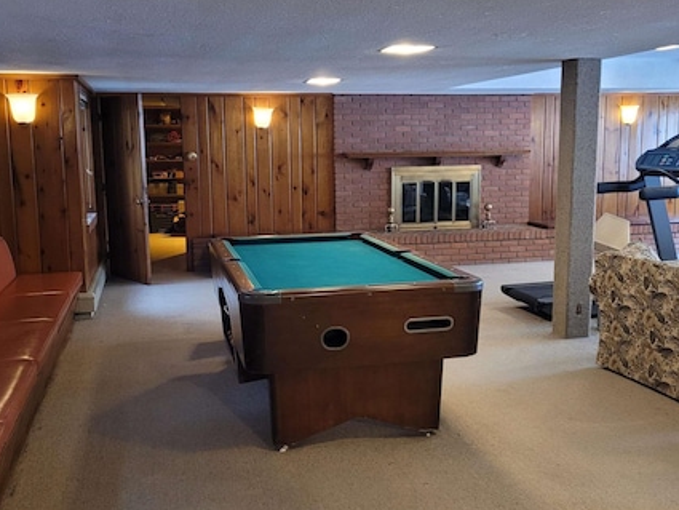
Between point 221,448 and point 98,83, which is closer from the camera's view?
point 221,448

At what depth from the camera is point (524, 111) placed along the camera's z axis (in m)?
8.95

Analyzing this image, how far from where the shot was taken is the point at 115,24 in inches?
135

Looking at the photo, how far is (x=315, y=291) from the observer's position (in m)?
3.19

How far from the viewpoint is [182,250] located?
1017 centimetres

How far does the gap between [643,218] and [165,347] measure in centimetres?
691

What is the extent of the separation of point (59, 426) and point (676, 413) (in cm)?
332

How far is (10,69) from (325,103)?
3.92 meters

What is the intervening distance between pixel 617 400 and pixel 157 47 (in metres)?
3.38

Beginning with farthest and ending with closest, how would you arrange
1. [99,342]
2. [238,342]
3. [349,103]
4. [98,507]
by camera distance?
[349,103] → [99,342] → [238,342] → [98,507]

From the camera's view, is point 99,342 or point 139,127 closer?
point 99,342

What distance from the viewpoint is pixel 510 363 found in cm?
480

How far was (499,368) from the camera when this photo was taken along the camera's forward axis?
185 inches

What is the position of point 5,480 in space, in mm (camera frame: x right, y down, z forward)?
(-1464, 988, 3071)

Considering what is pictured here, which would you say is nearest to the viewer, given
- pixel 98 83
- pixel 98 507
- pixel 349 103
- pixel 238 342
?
pixel 98 507

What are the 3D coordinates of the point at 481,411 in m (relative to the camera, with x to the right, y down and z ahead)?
(0.79, 0.87, 3.95)

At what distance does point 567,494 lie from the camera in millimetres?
2986

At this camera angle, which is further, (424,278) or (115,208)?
(115,208)

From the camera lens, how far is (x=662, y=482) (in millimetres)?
3104

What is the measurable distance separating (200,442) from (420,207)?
5769 millimetres

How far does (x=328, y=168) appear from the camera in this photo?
337 inches

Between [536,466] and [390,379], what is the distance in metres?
0.79

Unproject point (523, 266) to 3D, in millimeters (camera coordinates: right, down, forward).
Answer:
(2201, 135, 8549)
